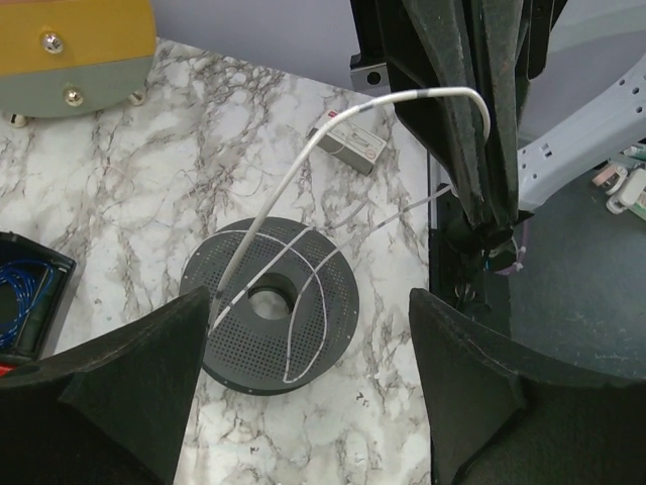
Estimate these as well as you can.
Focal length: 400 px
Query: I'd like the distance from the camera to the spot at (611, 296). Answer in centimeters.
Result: 64.2 centimeters.
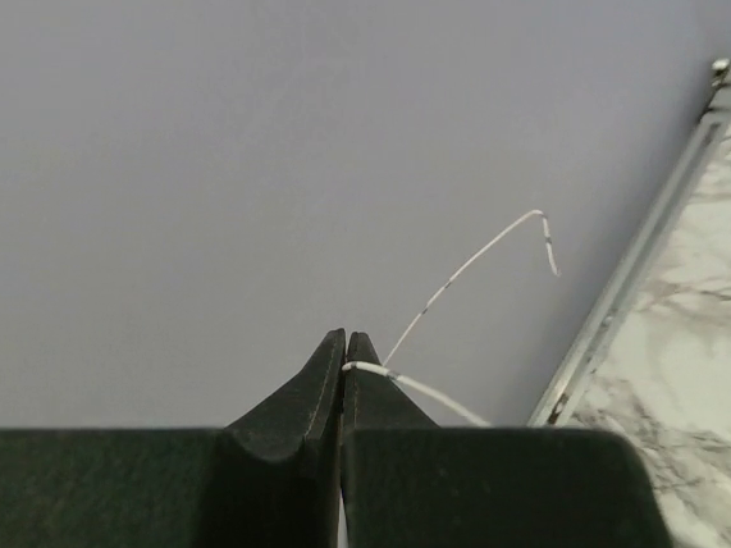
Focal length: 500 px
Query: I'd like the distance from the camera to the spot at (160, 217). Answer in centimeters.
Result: 25.9 centimeters.
